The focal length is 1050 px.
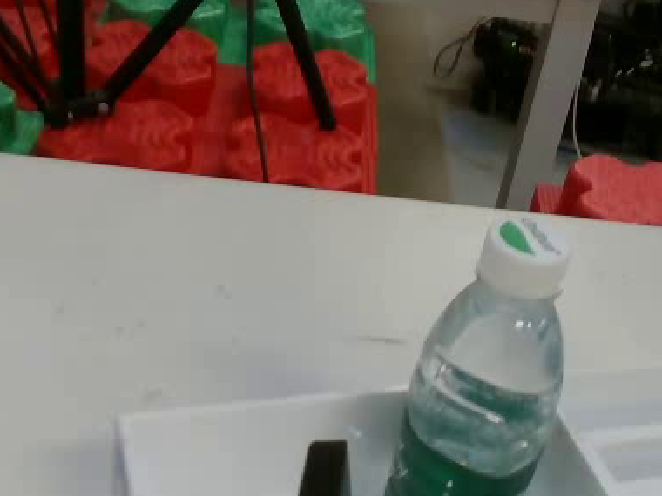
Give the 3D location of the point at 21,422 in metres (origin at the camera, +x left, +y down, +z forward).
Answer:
(0.156, 0.089, 0.544)

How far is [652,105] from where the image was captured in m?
1.937

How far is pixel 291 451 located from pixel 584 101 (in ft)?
5.218

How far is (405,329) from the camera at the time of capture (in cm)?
63.9

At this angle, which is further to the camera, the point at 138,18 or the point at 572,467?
the point at 138,18

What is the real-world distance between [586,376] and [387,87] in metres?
1.688

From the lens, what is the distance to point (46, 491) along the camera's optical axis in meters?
0.509

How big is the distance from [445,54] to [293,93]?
136.1 cm

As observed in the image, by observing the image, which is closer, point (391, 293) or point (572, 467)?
point (572, 467)

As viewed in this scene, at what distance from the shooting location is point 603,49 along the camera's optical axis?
1.955 meters

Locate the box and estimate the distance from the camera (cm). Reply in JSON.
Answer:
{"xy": [202, 469], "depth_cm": 46.4}

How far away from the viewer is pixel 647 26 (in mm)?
2000

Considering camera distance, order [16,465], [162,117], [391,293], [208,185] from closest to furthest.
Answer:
[16,465]
[391,293]
[208,185]
[162,117]

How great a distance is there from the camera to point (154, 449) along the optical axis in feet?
1.472

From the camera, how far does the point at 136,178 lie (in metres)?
0.743

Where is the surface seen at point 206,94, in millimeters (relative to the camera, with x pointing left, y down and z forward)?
(117, -145, 1010)

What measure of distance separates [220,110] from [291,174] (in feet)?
0.595

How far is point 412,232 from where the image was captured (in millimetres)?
728
